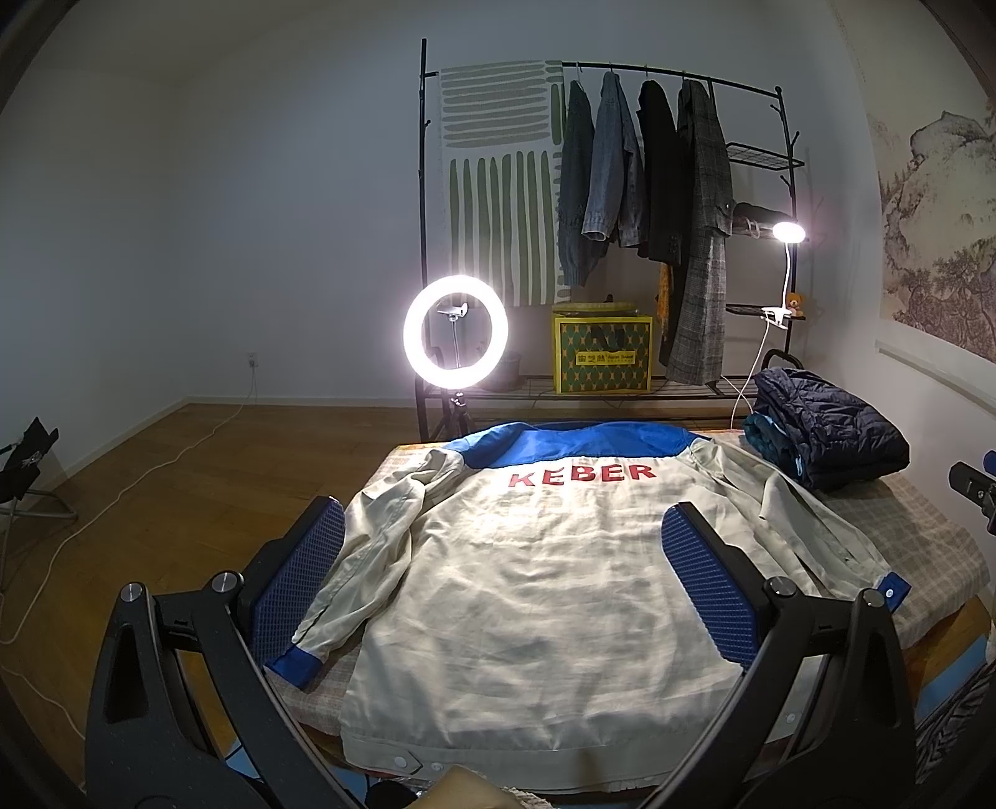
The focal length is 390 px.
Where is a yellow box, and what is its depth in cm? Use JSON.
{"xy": [601, 355], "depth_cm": 128.6}
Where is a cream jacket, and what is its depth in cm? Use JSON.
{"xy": [529, 579], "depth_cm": 44.9}
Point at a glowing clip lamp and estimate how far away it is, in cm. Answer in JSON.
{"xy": [789, 233], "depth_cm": 87.8}
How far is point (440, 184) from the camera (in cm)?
120.1
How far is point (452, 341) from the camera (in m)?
0.95
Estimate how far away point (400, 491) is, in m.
0.60
